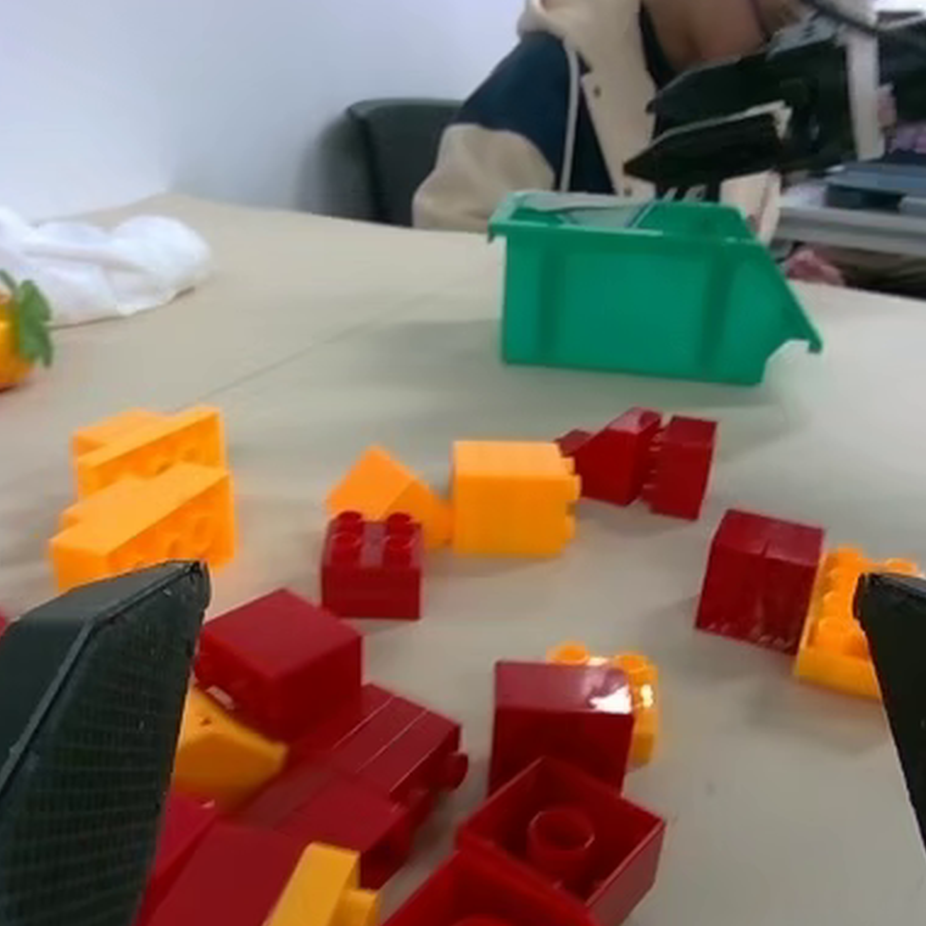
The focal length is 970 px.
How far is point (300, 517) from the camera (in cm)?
36.7
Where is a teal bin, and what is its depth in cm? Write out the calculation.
Location: (707, 318)
Edge pixels: (504, 280), (796, 298)
Apparent span = √((796 - 504)² + (298 - 280)²) = 293 px
Physical span ≈ 16.1 cm
Depth = focal length · physical span / apparent span = 970 · 16.1 / 293 = 53.3 cm
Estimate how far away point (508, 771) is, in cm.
22.3
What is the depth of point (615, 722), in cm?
21.6
